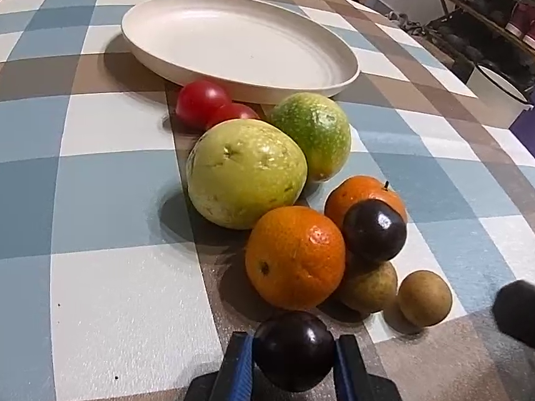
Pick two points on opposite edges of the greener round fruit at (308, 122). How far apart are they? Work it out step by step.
Actual size ≈ 5.3 cm
Endpoints: (291, 95), (340, 170)
Apparent size = √((340 - 291)² + (170 - 95)²) = 90 px
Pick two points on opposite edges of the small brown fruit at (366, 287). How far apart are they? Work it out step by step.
Actual size ≈ 2.4 cm
Endpoints: (366, 265), (368, 313)
Apparent size = √((368 - 366)² + (313 - 265)²) = 48 px
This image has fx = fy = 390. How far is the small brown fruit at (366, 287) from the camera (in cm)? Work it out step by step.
Depth = focal length × actual size / apparent size = 390 × 2.4 / 48 = 19.5 cm
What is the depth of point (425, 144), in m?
0.34
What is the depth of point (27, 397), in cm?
12.0
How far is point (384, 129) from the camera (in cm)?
32.9
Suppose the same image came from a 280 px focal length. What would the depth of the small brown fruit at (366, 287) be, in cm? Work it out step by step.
Depth = focal length × actual size / apparent size = 280 × 2.4 / 48 = 14.0 cm
